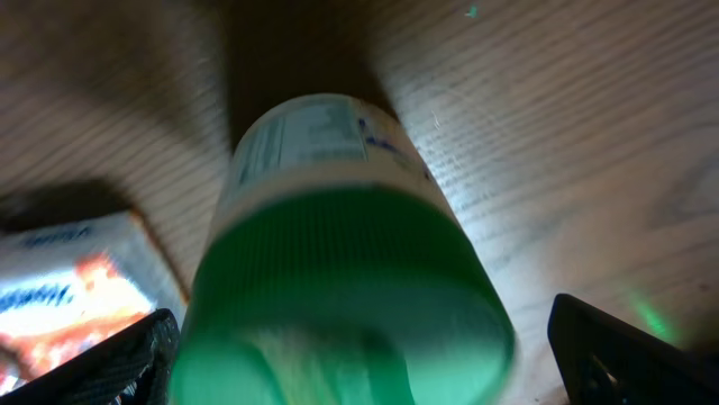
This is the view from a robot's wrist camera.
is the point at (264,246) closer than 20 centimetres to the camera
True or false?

True

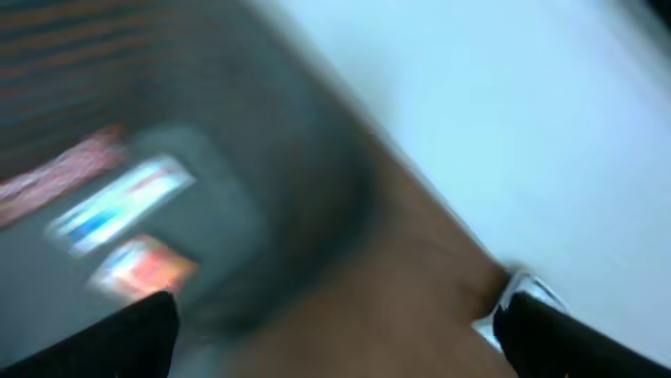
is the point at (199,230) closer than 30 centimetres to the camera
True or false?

False

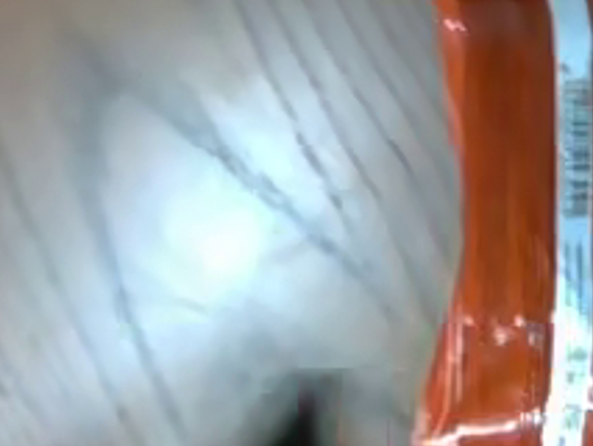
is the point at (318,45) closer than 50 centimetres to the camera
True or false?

True

